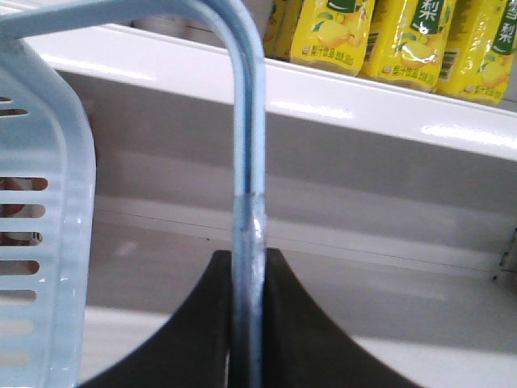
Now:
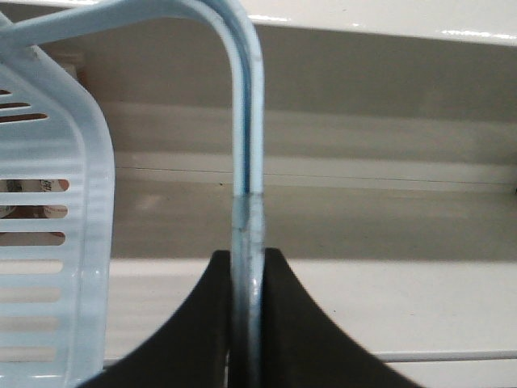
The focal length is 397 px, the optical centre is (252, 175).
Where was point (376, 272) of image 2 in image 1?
hidden
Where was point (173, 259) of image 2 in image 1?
[151, 313]
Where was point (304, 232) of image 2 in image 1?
hidden
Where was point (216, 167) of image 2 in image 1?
[205, 222]
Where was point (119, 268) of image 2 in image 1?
[95, 316]
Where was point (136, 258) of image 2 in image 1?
[114, 307]
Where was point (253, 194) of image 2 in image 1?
moved
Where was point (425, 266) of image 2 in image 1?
[402, 347]
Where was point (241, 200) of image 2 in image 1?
moved
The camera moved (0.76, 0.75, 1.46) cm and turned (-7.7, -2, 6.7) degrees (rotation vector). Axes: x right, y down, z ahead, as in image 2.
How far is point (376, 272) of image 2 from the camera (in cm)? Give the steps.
Same point in image 1: hidden, so can't triangulate
Depth ≈ 46.9 cm
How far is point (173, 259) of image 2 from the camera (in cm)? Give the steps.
Same point in image 1: (151, 313)
Lens distortion: small
With the camera's turn undone = (151, 313) rotated by (7.7, 2, -6.7) degrees = (182, 264)
Disparity in x = 182 - 173 = 9 px, too small to triangulate
Depth ≈ 44.9 cm
